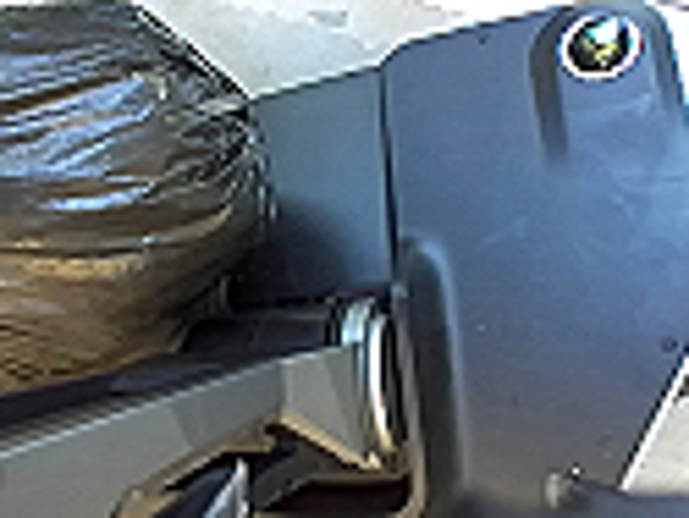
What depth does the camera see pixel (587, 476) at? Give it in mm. ~358 millimeters.
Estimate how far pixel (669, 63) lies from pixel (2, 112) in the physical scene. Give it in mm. ~449 millimeters.
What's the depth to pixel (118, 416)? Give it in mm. ~163 millimeters.
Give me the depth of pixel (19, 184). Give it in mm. ~259 millimeters.
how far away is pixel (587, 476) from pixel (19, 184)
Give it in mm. ~407 millimeters.
